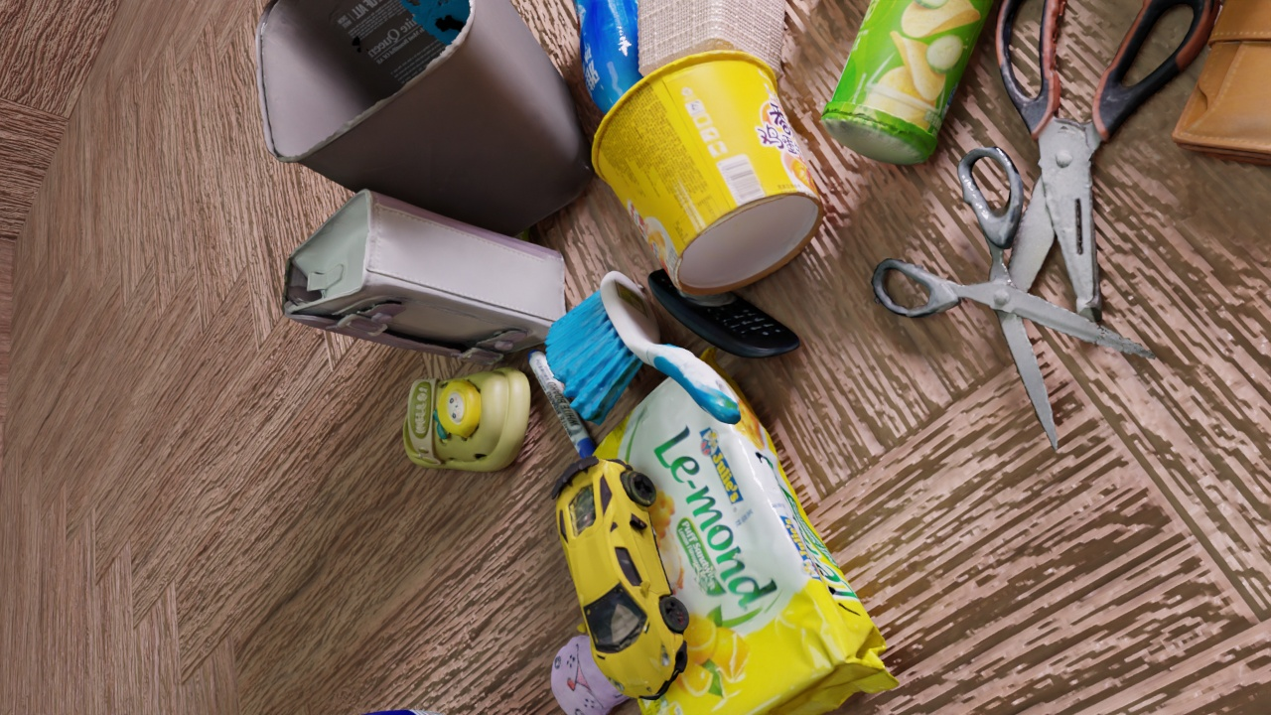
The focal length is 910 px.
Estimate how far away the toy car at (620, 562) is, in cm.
57.2
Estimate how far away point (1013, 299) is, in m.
0.496
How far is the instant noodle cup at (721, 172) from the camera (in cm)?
60.9
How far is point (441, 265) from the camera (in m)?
0.728
